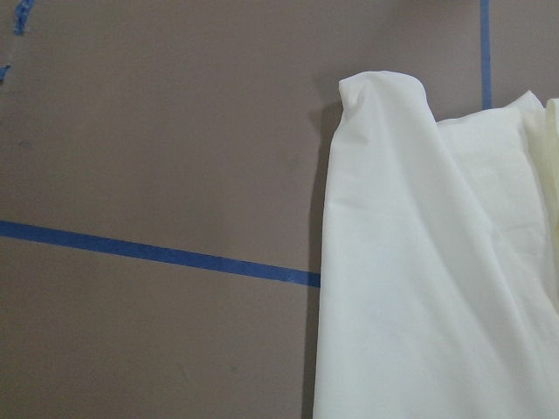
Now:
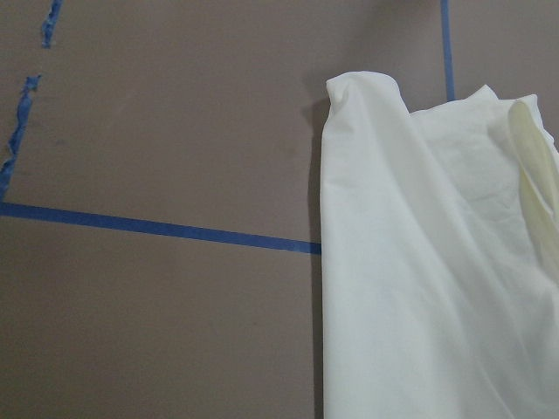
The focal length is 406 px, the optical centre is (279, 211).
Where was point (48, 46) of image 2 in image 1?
[21, 33]
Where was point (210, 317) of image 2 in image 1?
[183, 358]
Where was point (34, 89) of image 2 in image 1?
[0, 82]
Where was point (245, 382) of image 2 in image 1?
out of view
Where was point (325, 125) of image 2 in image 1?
[335, 133]
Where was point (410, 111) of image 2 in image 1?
[437, 119]
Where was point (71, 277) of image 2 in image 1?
[22, 303]
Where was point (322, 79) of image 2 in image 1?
[336, 79]
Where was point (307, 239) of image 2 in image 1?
[305, 269]
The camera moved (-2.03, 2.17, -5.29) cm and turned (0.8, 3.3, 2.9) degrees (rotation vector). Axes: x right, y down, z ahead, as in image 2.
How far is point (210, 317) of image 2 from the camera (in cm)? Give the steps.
Match in image 1: (183, 358)
Lens distortion: small
Without the rotation = (183, 358) rotated by (-0.8, -3.3, -2.9) degrees = (165, 372)
Parallax in y = 372 − 317 = 55 px
Pixels from centre = 372 − 211 = 161 px
Depth = (focal length × move down − pixels from centre × move ahead) ÷ parallax = (406 × 2.17 − 161 × (-5.29)) ÷ 55 = (881.02 − (-851.69)) ÷ 55 = 1732.71 ÷ 55 = 31.5 cm
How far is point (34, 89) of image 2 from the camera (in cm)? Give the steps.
Match in image 1: (0, 82)
Lens distortion: small
Without the rotation = (0, 82) rotated by (-0.8, -3.3, -2.9) degrees = (-41, 98)
Parallax in x = -41 − 34 = -75 px
Pixels from centre = -41 − 279 = -320 px
Depth = (focal length × move right − pixels from centre × move ahead) ÷ parallax = (406 × (-2.03) − (-320) × (-5.29)) ÷ (-75) = (-824.18 − 1692.8) ÷ (-75) = -2516.98 ÷ (-75) = 33.6 cm
